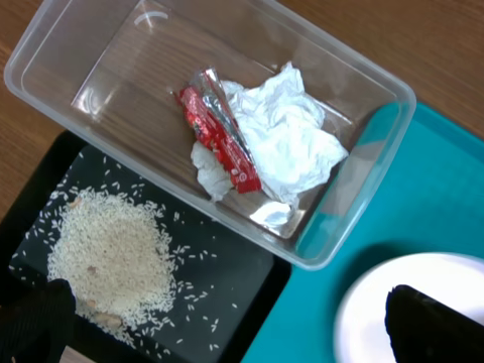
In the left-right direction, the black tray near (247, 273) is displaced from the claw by 0.017 meters right.
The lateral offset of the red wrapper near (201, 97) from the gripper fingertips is 0.031 meters left.
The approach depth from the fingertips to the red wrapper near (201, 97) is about 0.256 meters.
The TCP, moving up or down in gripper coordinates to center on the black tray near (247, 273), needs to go 0.178 meters down.
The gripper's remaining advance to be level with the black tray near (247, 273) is 0.210 meters.
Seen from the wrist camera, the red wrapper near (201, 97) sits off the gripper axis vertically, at 0.006 meters up.
